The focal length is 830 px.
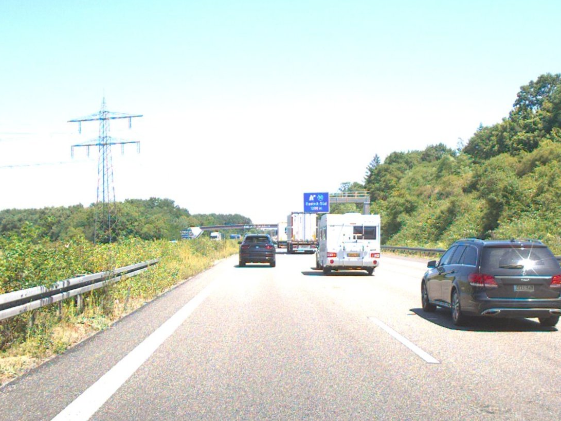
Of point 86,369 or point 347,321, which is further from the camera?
point 347,321

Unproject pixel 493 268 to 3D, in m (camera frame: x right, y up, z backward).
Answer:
(3.32, -0.86, -12.89)

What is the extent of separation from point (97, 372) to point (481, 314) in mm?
6521

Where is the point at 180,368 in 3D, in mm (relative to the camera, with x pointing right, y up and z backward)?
(-1184, -1785, -9816)

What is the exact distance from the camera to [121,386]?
865 cm

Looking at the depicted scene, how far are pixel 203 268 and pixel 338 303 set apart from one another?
19571 millimetres

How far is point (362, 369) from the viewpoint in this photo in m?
9.70

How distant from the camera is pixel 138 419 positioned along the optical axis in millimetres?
6983

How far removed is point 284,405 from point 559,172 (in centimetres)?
5463

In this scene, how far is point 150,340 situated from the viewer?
12480mm

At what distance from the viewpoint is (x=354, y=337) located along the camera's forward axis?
12717 millimetres

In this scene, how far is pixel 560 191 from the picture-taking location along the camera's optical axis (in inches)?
2142

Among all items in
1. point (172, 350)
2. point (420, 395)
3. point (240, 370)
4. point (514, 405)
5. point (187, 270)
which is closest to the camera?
point (514, 405)

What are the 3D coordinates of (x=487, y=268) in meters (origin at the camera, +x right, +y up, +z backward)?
(3.23, -0.87, -12.96)

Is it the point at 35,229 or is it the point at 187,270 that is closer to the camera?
the point at 35,229

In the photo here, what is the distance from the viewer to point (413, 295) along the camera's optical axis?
22.3m

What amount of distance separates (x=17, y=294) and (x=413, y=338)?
19.3ft

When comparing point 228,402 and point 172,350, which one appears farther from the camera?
point 172,350

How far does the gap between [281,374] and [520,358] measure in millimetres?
3374

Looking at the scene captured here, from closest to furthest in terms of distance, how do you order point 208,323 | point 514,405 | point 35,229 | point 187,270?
point 514,405 < point 35,229 < point 208,323 < point 187,270

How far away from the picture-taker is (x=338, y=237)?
110ft

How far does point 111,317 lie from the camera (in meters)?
15.6

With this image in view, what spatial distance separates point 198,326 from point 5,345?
3.97 m
